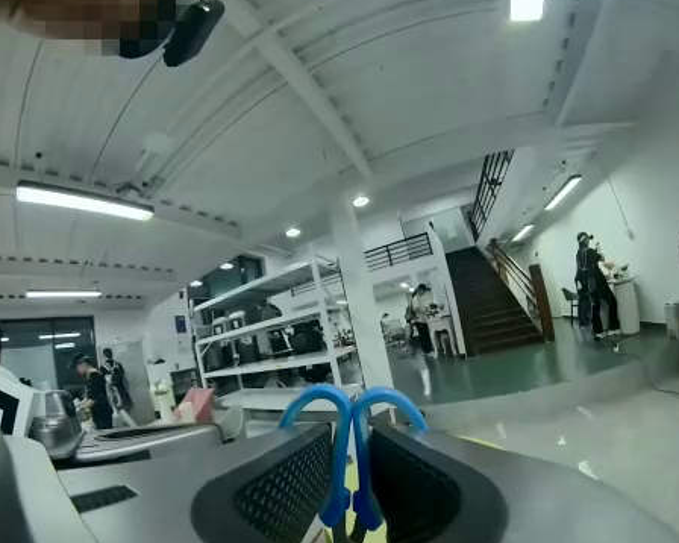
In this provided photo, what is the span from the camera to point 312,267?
1.884 meters

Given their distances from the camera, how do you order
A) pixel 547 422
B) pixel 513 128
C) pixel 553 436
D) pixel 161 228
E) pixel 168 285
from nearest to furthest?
pixel 553 436 → pixel 547 422 → pixel 513 128 → pixel 161 228 → pixel 168 285

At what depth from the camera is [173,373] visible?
420.0 cm

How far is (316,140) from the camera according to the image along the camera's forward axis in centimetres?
192.9

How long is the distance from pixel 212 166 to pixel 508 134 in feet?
8.979

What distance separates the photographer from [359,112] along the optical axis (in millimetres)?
1707

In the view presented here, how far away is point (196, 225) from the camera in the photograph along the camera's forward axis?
2.370 m

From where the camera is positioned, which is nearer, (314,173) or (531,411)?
(531,411)

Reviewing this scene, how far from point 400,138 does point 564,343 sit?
131.27 inches

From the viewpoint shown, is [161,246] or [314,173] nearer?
[314,173]

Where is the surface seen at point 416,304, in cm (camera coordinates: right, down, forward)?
(144.6, 59.7, 411.0)

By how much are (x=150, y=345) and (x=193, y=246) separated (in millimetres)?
2880

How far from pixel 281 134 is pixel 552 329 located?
14.130 feet

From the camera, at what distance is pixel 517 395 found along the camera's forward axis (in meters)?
1.452

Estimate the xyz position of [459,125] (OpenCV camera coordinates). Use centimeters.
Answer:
(111.4, -144.9, 188.2)

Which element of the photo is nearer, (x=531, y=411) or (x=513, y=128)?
(x=531, y=411)

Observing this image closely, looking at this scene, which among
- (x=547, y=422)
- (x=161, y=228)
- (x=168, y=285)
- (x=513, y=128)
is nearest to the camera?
(x=547, y=422)

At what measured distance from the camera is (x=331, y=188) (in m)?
2.467

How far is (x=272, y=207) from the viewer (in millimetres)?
2763

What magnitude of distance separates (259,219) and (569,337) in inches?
185.82

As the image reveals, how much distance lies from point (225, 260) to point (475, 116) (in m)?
3.520

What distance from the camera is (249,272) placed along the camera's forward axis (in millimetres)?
6015

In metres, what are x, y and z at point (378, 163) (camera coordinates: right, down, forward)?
(0.381, -1.126, 2.264)
